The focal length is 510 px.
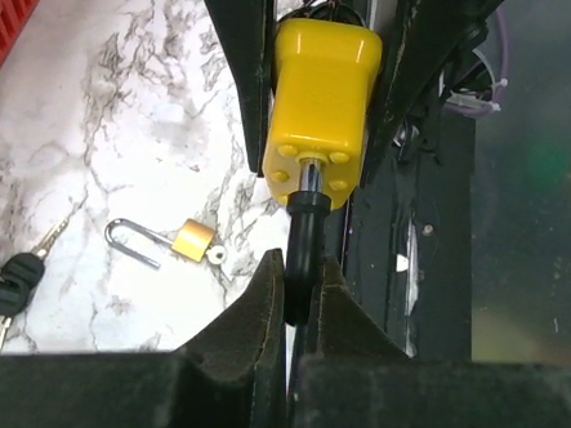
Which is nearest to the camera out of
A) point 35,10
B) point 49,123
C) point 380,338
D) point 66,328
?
point 380,338

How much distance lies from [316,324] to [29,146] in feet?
1.338

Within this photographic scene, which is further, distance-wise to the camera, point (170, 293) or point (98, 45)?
point (98, 45)

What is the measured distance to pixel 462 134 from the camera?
1.683 feet

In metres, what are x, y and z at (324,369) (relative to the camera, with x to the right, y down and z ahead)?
(0.003, 0.010, 0.034)

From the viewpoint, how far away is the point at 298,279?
118 millimetres

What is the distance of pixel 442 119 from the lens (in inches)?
20.25

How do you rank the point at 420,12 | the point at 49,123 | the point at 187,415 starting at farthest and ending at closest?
1. the point at 49,123
2. the point at 420,12
3. the point at 187,415

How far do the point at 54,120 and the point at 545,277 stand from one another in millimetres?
475

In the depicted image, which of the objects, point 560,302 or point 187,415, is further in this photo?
point 560,302

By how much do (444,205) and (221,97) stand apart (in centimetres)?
23.7

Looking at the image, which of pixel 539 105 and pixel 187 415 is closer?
pixel 187 415

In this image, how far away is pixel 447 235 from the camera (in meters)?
0.473

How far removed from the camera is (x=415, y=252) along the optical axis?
0.460 m

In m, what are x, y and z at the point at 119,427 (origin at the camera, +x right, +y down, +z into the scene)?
(-0.010, 0.013, 0.033)

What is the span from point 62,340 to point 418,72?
1.155 feet

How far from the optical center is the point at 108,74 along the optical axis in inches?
18.25

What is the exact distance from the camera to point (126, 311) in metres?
0.403

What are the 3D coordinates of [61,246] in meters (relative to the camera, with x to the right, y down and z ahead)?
(-0.175, 0.025, 0.410)

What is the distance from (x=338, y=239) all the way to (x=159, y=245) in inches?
6.08

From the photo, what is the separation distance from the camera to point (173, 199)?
1.438 feet

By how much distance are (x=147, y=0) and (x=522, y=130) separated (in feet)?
1.352

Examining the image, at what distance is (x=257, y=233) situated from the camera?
442mm
